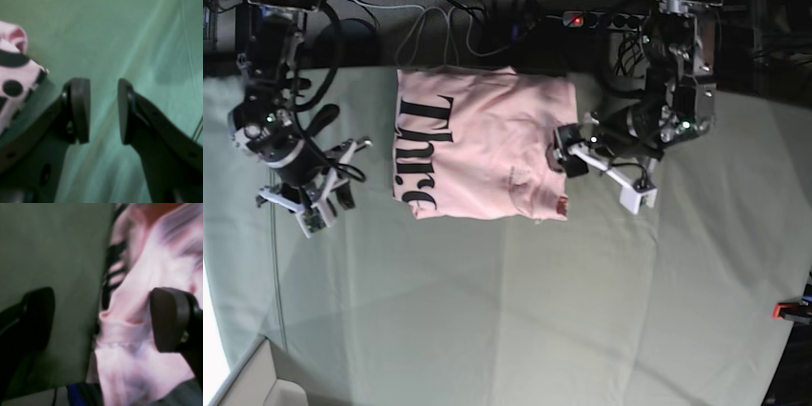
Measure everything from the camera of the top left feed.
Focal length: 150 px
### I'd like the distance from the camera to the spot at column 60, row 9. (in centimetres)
19.1 centimetres.

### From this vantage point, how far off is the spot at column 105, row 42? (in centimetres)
19.9 centimetres.

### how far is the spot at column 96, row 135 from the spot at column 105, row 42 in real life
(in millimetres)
119 millimetres.

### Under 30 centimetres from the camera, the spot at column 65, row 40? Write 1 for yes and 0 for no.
1

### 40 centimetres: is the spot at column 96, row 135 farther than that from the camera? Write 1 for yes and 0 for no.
0

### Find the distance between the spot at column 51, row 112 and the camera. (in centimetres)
8.4 centimetres.

